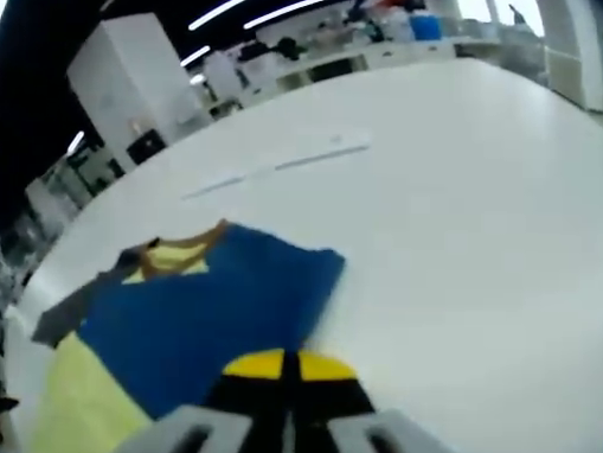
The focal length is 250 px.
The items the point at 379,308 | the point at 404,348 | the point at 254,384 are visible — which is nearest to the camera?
the point at 254,384

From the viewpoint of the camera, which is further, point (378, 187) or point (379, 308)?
point (378, 187)

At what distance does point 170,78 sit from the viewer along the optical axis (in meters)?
2.324

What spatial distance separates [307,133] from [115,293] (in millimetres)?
357

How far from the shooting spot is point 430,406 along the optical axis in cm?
7.8

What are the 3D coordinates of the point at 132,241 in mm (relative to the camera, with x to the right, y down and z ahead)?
(-277, 23, 340)

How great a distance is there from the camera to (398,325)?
0.378ft

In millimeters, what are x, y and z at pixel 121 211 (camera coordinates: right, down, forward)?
(-475, -44, 534)

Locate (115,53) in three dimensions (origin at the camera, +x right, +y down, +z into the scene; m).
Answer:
(-1.921, -1.877, 1.587)

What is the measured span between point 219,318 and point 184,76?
11.355ft

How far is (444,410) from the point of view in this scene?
0.073m

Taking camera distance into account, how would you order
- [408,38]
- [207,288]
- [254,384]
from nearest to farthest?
1. [254,384]
2. [207,288]
3. [408,38]

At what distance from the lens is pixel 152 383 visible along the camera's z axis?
124 millimetres

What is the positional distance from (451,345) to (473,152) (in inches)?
7.56

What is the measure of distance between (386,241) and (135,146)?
2820 millimetres

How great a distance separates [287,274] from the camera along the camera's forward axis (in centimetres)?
16.2

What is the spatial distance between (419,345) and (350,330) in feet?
0.128

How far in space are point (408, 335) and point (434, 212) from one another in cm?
9.4

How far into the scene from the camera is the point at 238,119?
75.8 cm

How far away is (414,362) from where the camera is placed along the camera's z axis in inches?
3.83

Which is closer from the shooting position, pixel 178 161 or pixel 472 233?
pixel 472 233

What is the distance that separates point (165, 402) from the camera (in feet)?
0.364

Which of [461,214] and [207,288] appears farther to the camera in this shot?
[207,288]
